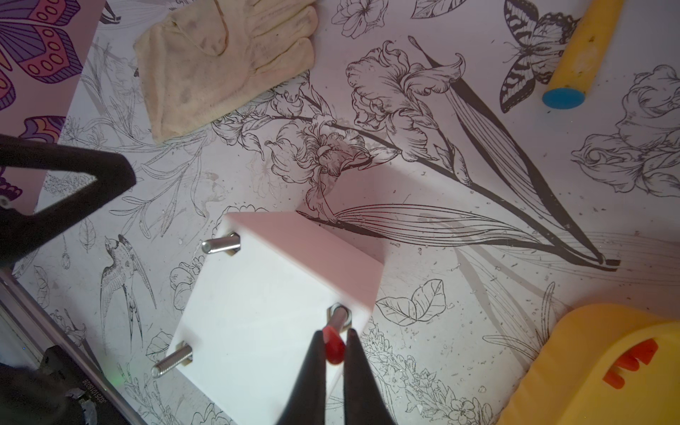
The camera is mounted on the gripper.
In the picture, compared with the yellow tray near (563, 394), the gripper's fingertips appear higher.
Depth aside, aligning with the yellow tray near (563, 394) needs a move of 14.4 cm to the right and 7.8 cm down.
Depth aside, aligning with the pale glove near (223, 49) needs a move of 13.0 cm to the left and 11.8 cm up.
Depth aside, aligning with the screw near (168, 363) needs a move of 10.3 cm to the left and 5.9 cm down.
